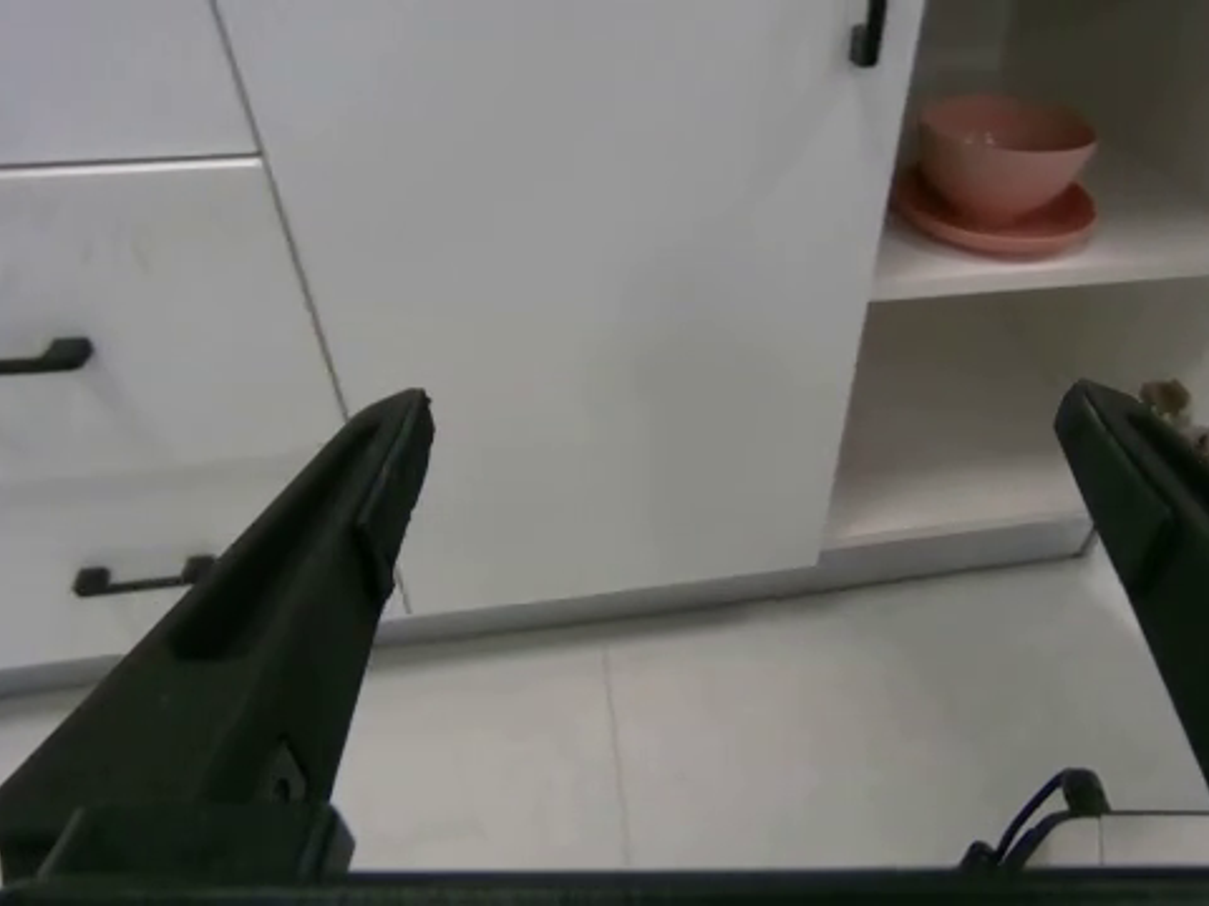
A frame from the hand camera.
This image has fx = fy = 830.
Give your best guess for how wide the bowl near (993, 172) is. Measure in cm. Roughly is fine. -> 12 cm
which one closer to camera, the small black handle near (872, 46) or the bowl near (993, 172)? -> the small black handle
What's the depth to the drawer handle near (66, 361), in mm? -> 496 mm
